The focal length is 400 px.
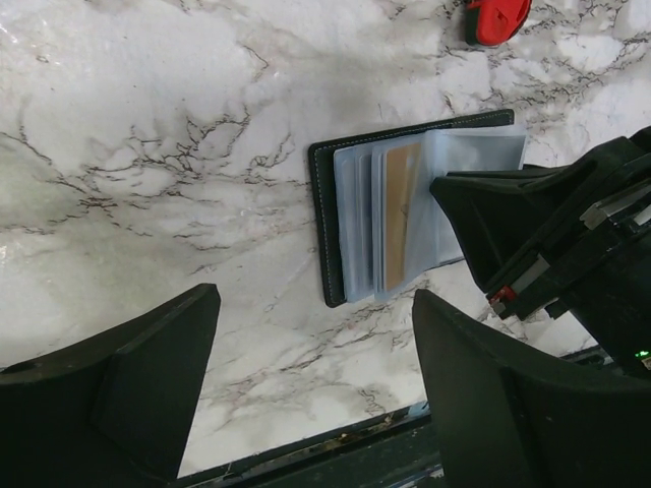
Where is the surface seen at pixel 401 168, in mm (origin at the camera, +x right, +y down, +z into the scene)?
(42, -46, 227)

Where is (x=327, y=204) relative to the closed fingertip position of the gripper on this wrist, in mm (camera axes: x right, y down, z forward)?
(6, -44, 80)

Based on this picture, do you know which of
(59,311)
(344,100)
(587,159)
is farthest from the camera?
(344,100)

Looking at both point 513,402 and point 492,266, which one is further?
point 492,266

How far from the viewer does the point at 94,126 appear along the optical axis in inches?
6.78

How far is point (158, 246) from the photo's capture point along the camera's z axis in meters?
0.20

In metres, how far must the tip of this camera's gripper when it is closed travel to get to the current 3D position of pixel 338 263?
0.10

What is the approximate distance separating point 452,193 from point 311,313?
4.56 inches

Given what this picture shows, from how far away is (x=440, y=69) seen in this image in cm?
24.2

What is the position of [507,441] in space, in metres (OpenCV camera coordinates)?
(0.031, 0.034, 0.069)

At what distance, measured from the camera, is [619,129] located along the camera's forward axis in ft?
1.14

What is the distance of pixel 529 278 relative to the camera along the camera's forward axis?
0.19 meters

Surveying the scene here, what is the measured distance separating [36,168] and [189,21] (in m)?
0.09

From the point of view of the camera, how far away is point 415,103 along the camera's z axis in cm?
24.2

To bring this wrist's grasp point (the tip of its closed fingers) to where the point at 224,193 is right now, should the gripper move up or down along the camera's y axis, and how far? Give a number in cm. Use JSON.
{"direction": "up", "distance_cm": 4.8}

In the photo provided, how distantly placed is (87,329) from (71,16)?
141mm

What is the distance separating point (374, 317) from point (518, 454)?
221mm

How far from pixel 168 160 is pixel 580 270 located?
18.9 cm

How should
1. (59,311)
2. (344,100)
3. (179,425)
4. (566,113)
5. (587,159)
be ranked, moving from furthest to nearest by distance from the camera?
1. (566,113)
2. (344,100)
3. (59,311)
4. (587,159)
5. (179,425)

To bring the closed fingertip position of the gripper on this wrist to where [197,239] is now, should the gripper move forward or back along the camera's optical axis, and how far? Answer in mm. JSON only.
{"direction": "forward", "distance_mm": 60}

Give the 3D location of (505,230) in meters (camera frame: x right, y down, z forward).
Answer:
(0.096, -0.010, 0.215)

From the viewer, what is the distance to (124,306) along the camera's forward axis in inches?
8.01

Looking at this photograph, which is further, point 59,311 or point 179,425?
point 59,311

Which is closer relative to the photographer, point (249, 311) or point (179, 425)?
point (179, 425)

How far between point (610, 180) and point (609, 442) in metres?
0.13

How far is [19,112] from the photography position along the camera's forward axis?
0.523 feet

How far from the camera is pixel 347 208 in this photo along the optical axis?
23.1cm
